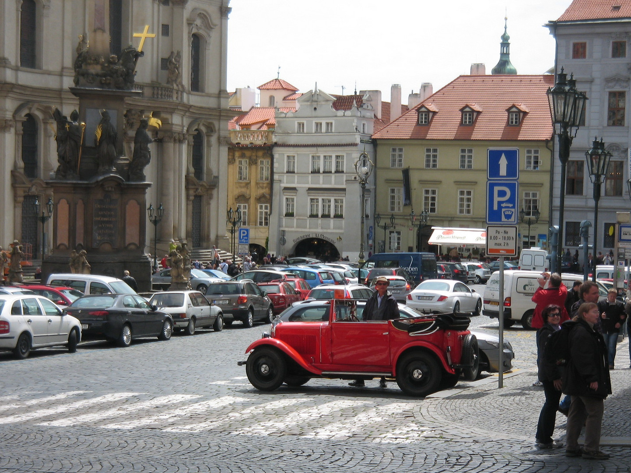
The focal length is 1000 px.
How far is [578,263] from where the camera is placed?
65375 mm

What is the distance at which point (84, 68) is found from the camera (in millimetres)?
34031

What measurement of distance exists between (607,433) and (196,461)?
15.7ft

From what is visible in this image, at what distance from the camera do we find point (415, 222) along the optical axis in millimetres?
77562

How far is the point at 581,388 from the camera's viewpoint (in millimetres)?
10039

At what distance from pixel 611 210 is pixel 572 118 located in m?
50.2

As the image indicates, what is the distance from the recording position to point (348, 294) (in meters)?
28.4

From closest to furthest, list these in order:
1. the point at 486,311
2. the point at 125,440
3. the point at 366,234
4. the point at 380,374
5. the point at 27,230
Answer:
the point at 125,440, the point at 380,374, the point at 486,311, the point at 27,230, the point at 366,234

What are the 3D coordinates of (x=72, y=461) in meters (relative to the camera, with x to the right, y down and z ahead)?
(-2.52, 2.33, 10.36)

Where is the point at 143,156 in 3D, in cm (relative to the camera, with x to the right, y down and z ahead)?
(-586, -275, 3419)

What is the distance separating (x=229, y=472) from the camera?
9789 millimetres

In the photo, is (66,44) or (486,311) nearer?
(486,311)

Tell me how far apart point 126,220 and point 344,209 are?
45.5m

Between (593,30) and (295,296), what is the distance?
123 feet

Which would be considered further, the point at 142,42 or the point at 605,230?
the point at 605,230

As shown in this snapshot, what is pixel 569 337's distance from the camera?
10273 millimetres

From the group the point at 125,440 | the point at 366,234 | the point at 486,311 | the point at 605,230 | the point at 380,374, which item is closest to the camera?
the point at 125,440

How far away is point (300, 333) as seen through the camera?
16.1 m

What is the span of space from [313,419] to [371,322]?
2.86 m

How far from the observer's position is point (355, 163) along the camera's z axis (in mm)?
77375

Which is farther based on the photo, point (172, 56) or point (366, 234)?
point (366, 234)

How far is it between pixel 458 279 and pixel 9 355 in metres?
39.6

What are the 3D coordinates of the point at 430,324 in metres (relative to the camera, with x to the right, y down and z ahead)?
(1.77, 1.37, 15.47)
